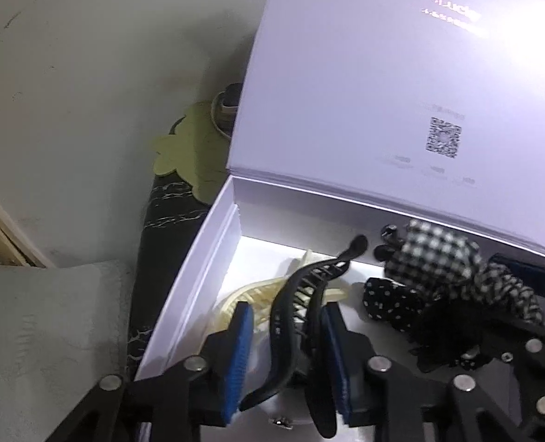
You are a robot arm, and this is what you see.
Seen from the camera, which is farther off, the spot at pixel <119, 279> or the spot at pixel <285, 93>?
The spot at pixel <119, 279>
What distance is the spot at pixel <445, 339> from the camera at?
110mm
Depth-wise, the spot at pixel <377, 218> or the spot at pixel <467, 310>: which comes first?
The spot at pixel <467, 310>
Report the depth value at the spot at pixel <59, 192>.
390mm
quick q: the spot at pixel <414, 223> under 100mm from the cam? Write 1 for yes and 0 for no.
0
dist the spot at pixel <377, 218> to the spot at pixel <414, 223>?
25mm
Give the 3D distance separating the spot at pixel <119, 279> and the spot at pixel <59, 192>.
205mm
